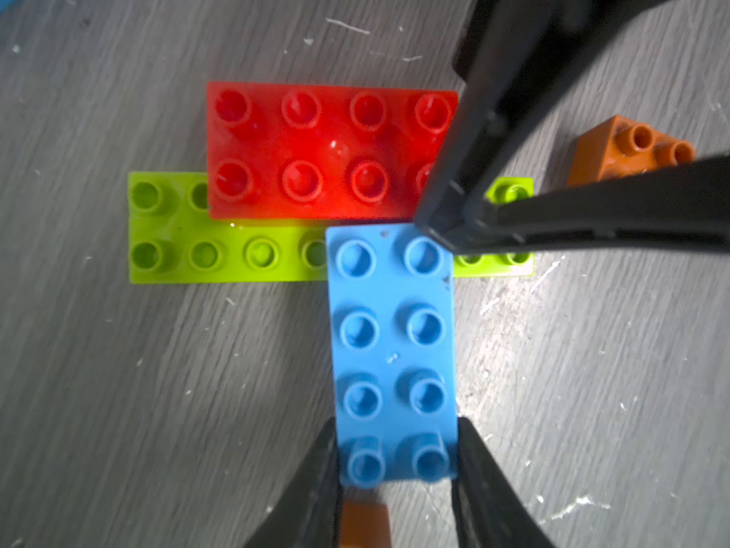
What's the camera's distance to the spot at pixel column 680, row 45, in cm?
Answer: 11.6
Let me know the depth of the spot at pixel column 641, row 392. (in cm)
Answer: 12.0
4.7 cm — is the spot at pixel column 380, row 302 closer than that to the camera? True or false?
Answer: False
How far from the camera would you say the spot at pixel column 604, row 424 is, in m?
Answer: 0.120
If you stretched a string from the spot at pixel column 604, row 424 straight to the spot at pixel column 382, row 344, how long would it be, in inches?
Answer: 4.4
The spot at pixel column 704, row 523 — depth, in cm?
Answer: 12.2
